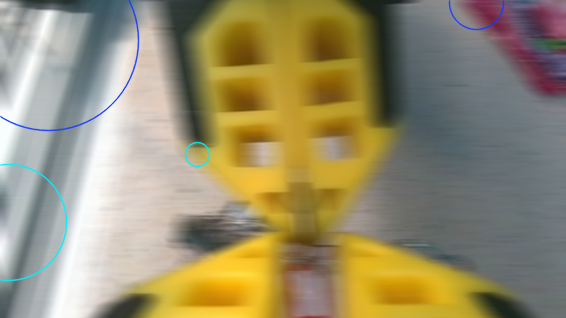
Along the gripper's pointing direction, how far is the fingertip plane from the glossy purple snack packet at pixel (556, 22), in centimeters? Approximately 31.3 centimetres
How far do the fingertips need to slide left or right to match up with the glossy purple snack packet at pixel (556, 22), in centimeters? Right by 24.5 centimetres
